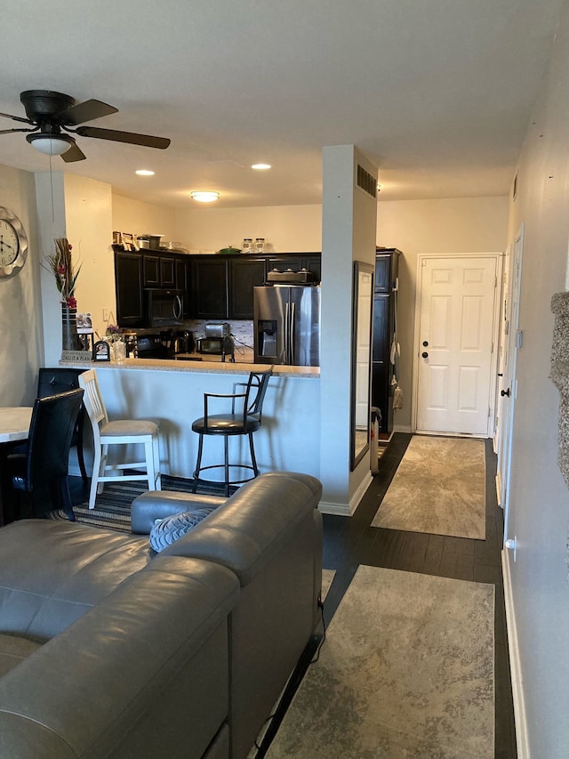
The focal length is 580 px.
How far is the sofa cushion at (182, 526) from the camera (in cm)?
221.3
